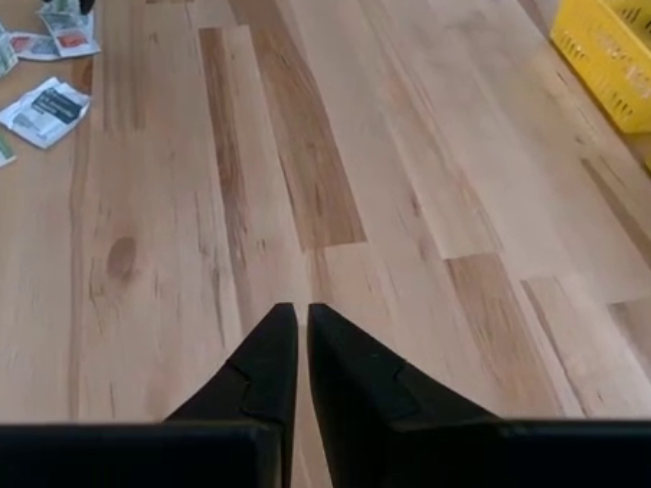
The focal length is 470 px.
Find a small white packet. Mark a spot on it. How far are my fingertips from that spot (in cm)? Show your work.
Where the fingertips would meet: at (307, 318), depth ~ 10.9 cm
Small white packet: at (46, 113), depth ~ 33.8 cm
Forward = object depth - fingertip depth = 33.8 - 10.9 = 22.9 cm
Right of the fingertips ~ -16.8 cm
Down from the fingertips ~ -11.1 cm
Straight-line distance = sqrt(forward**2 + right**2 + down**2) = sqrt(22.9**2 + (-16.8)**2 + (-11.1)**2) = 30.5 cm
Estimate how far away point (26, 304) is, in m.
0.263
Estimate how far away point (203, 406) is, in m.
0.061
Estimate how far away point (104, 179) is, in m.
0.312
